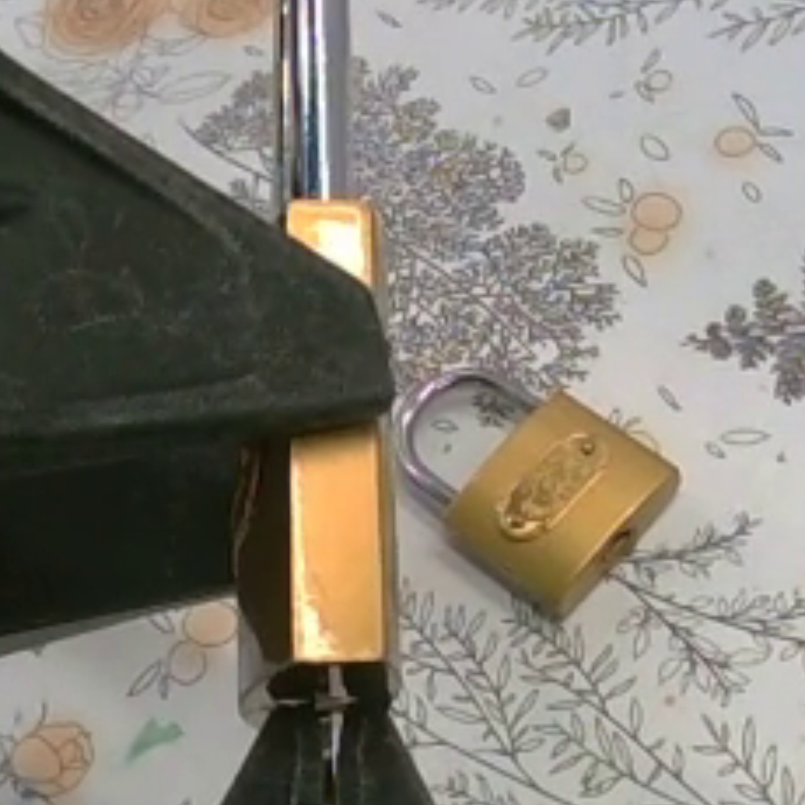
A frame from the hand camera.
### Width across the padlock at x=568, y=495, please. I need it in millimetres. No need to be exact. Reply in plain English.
Width-wise, the padlock at x=568, y=495 comes in at 37 millimeters.

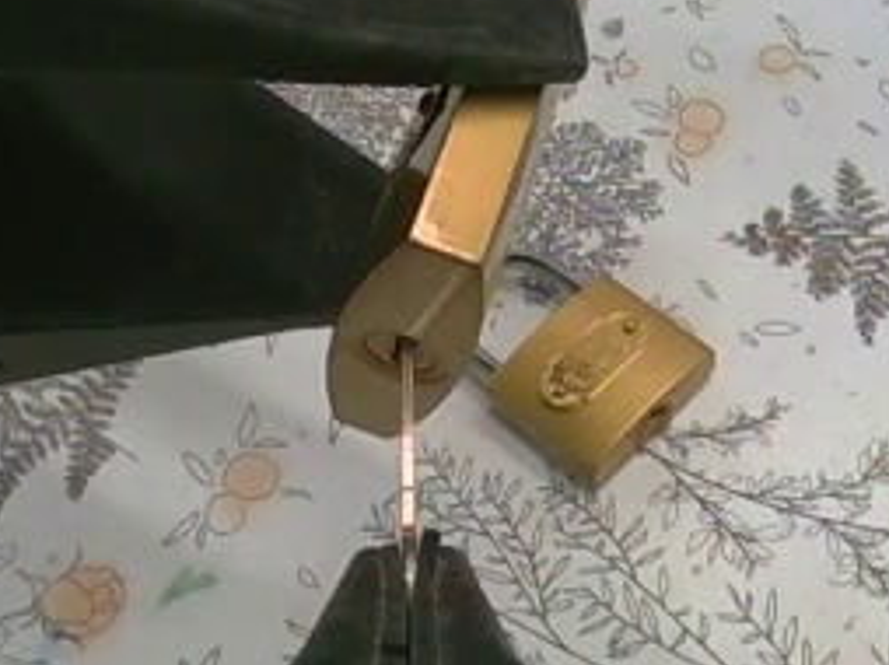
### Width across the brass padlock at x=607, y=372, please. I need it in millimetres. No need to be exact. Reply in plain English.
Width-wise, the brass padlock at x=607, y=372 comes in at 38 millimeters.

